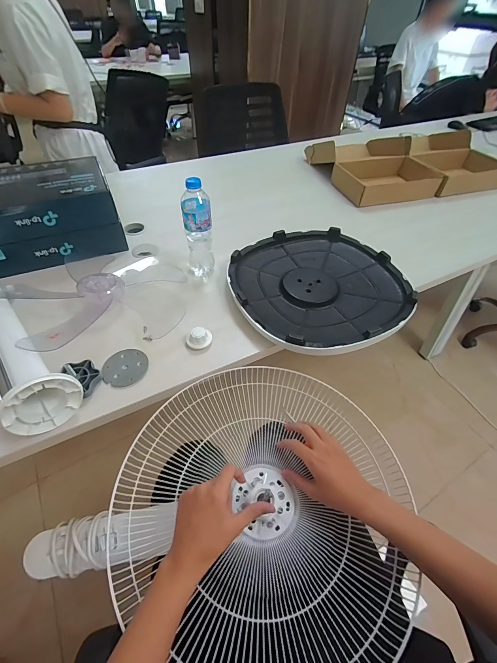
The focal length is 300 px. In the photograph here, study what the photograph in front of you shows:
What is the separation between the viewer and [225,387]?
0.583m

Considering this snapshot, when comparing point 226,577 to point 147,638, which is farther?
point 226,577

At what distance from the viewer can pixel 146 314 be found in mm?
640

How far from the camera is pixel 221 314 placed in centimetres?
66.1

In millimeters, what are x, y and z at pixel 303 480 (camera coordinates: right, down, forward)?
(86, 236, 473)

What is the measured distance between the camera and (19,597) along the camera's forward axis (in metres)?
0.959

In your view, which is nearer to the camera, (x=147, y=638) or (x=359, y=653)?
(x=147, y=638)

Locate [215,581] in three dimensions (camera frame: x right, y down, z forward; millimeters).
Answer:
(-46, 352, 422)

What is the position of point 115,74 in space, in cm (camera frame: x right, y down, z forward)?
(-80.6, -155.4, 180.9)

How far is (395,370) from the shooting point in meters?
1.483

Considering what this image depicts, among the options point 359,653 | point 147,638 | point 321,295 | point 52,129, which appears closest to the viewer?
point 147,638

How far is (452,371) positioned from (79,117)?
2064 mm

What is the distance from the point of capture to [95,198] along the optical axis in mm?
707

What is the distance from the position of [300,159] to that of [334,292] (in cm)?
87.5

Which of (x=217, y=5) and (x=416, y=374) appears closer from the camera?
(x=416, y=374)

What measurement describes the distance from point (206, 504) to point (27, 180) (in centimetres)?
82.4

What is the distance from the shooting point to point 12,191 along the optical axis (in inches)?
26.86

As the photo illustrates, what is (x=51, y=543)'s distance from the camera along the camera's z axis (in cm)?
53.5

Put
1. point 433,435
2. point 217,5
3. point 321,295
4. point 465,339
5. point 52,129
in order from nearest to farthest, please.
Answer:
point 321,295 → point 52,129 → point 433,435 → point 465,339 → point 217,5

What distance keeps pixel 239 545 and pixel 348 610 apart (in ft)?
0.538

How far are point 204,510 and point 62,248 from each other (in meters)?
0.695

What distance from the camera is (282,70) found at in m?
2.045

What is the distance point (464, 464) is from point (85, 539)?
1359 mm
